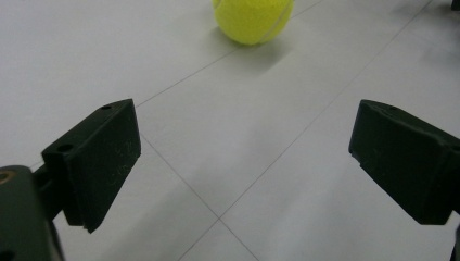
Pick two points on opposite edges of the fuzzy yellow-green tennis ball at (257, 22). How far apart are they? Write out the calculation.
Actual size ≈ 5.6 cm
Opposite edges: (217, 22), (286, 22)
Size in pixels = 286 - 217 = 69 px
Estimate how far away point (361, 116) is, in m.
0.087
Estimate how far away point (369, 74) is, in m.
0.218
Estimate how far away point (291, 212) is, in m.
0.135
